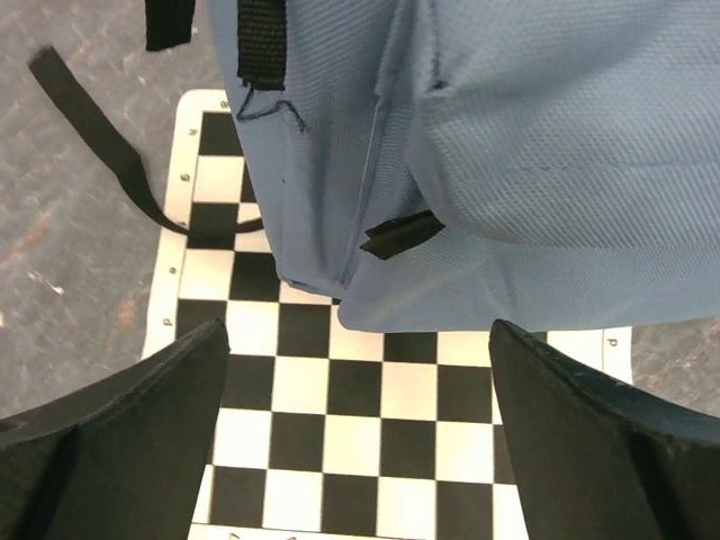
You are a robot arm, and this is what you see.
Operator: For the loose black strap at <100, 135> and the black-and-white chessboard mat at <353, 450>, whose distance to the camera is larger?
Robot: loose black strap
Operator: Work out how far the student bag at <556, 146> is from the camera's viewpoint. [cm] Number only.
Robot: 9.4
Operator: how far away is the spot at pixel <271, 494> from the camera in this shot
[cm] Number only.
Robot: 31.8
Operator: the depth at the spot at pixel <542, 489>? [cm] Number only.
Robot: 10.5
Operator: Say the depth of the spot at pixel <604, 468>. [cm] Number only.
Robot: 7.9
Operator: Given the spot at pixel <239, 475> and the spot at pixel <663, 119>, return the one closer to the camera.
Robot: spot at pixel <663, 119>
